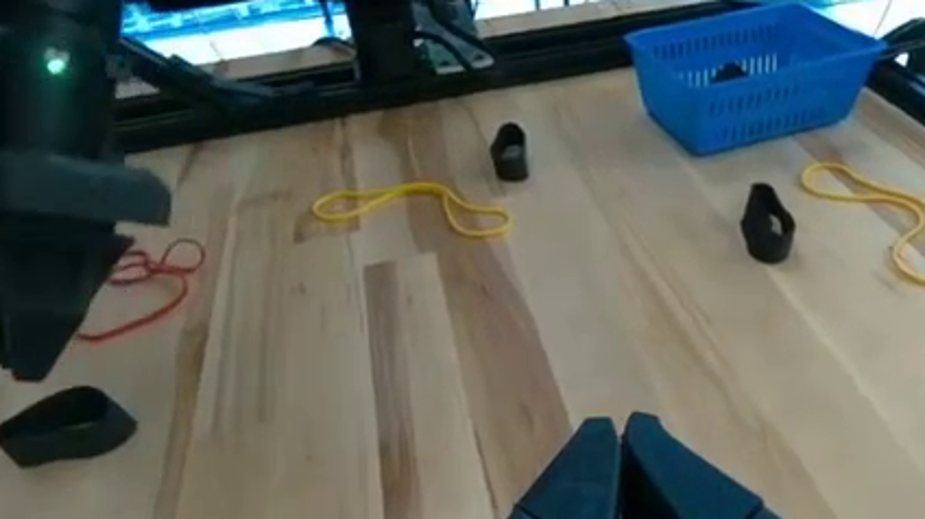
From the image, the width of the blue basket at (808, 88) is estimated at 17 centimetres.
